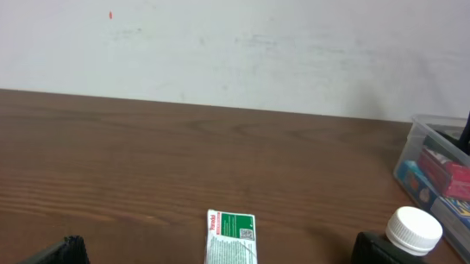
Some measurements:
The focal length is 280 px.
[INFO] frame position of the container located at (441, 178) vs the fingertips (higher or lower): higher
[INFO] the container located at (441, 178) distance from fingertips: 37.7 centimetres
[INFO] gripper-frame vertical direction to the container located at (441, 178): down
